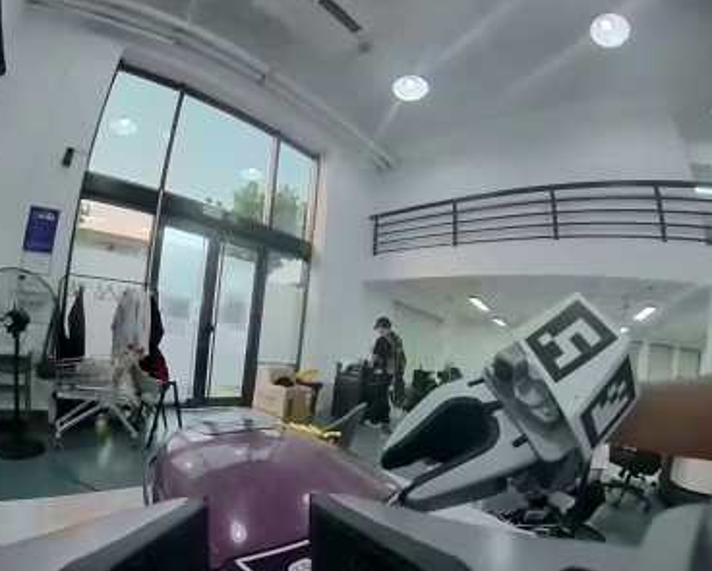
The spot at [387, 424] is farther from the camera than the spot at [136, 101] by 1.53 m.
The spot at [99, 479] sits 1.12 m from the camera.
The depth of the spot at [254, 250] is 4.09 m.
